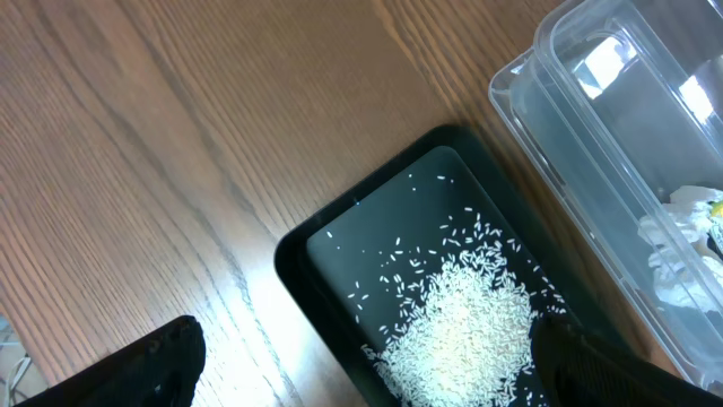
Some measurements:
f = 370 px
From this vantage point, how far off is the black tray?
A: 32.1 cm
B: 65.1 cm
A
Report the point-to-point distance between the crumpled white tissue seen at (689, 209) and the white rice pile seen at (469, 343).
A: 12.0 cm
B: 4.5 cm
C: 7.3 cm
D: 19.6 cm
D
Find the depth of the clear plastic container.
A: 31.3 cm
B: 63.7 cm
A
